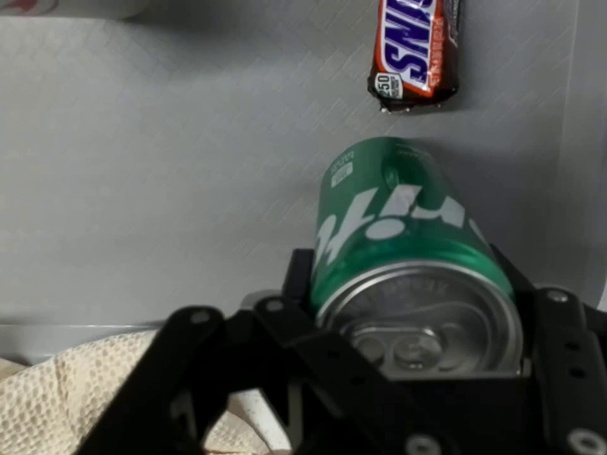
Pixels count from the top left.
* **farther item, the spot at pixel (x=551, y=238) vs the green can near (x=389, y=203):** the spot at pixel (x=551, y=238)
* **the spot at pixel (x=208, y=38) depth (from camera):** 20.5cm
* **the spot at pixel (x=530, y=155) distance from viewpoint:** 20.5cm
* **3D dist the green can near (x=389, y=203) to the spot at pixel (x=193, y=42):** 12.6cm
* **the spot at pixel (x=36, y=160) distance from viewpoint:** 24.3cm
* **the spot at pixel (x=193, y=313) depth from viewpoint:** 11.9cm
